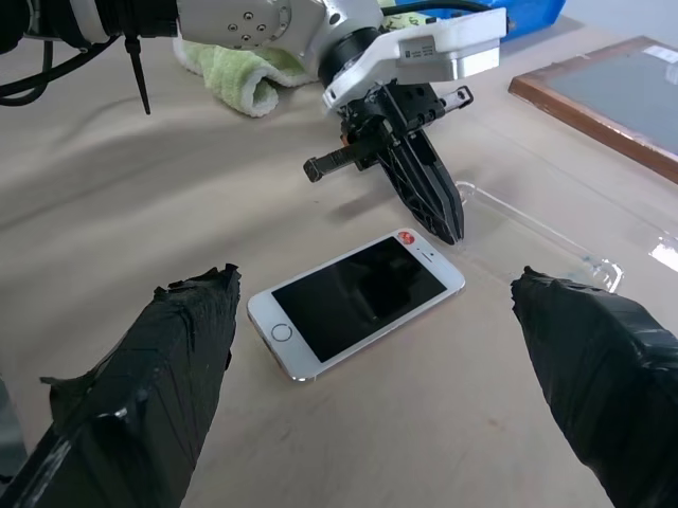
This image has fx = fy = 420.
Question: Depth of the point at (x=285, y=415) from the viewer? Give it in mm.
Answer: Looks like 182 mm.

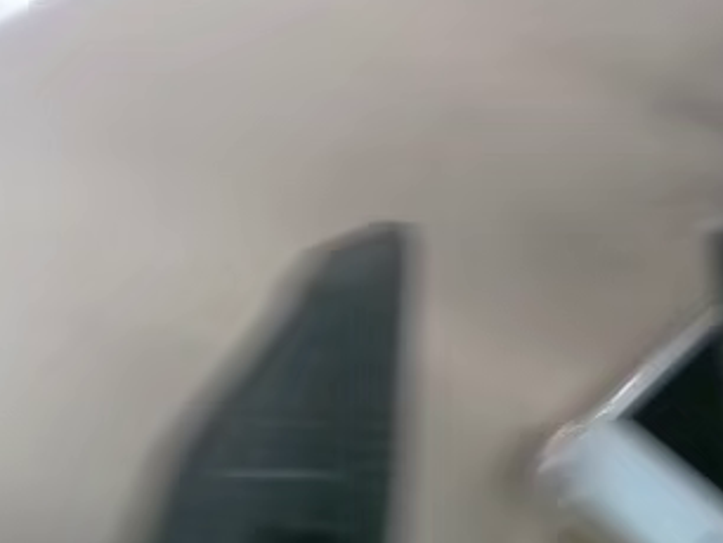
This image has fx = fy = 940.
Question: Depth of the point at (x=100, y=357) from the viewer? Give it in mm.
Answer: Looks like 144 mm.

